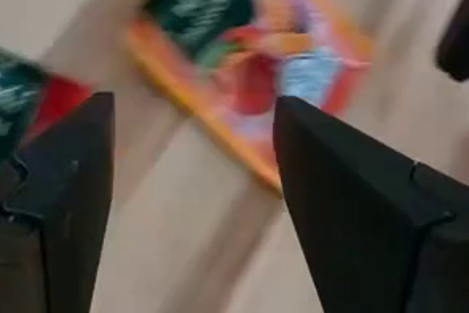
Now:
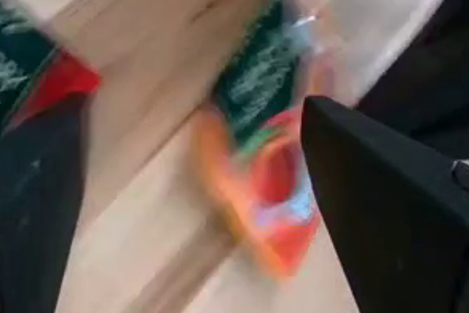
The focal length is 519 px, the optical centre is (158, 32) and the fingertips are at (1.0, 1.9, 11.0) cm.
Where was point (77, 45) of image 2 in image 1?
[69, 69]
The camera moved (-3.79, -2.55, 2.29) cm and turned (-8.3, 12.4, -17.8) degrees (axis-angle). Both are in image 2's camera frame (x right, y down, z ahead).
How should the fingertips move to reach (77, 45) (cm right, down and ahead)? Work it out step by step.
In image 1: (69, 69)
Lens distortion: small
With the camera's turn undone = (69, 69) rotated by (8.3, -12.4, 17.8) degrees = (-48, -55)
Parallax in x = -48 − 77 = -125 px
Pixels from centre = -48 − 158 = -206 px
Depth = (focal length × move right − pixels from centre × move ahead) / parallax = (519 × (-3.79) − (-206) × 2.29) / (-125) = (-1967.01 − (-471.74)) / (-125) = -1495.27 / (-125) = 12.0 cm
Right of the camera = (x − centre x) × depth / focal length = (77 − 158) × 12.0 / 519 = -1.9 cm
Down from the camera = (y − centre y) × depth / focal length = (45 − 32) × 12.0 / 519 = 0.3 cm
Offset = (right, down, depth) − fingertips = (-1.9, 0.3, 12.0) − (1.0, 1.9, 11.0) = (-2.9, -1.6, 1.0) cm
Would the fingertips close on that exact spot? no
